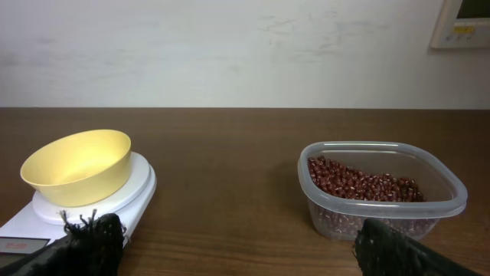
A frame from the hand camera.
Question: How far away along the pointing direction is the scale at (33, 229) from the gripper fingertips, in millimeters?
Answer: 140 millimeters forward.

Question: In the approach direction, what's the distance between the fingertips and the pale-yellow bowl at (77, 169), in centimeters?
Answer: Looks like 22.0 centimeters.

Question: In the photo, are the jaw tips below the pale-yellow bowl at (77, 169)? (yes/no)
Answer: Yes.

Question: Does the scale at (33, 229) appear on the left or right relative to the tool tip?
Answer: My answer: left.

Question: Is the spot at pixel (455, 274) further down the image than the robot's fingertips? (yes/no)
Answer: Yes.

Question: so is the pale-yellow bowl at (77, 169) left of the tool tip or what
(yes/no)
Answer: Yes

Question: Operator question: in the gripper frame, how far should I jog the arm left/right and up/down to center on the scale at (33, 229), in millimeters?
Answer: You'd move 241 millimeters left and 142 millimeters down.

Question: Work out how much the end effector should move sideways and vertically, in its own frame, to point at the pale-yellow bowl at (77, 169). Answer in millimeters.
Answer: Go 231 millimeters left and 112 millimeters down.

